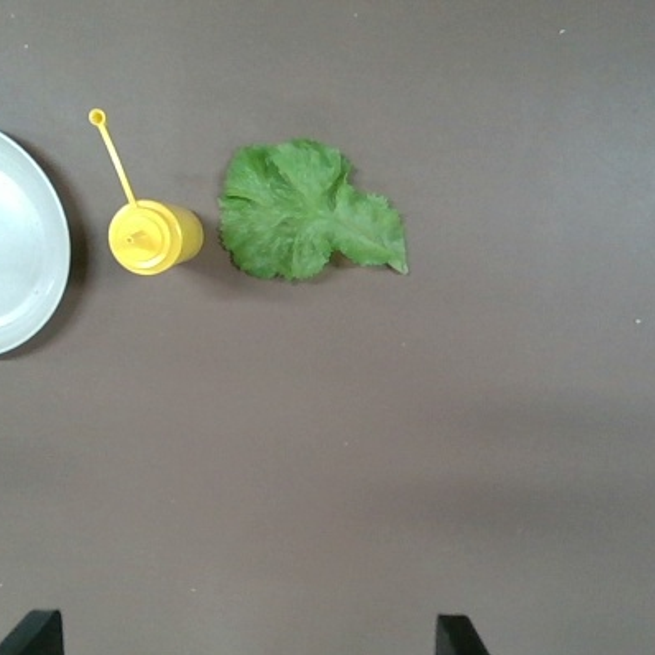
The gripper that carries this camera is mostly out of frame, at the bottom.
* **sideways offset of the yellow squeeze bottle at [155, 237] from fingertips:** 76 millimetres left
* **sideways offset of the leaf at [290, 209] from fingertips:** 9 millimetres right
* **depth of the leaf at [290, 209]:** 534 millimetres
* **remaining stroke from the fingertips to the yellow squeeze bottle at [155, 237]:** 256 millimetres
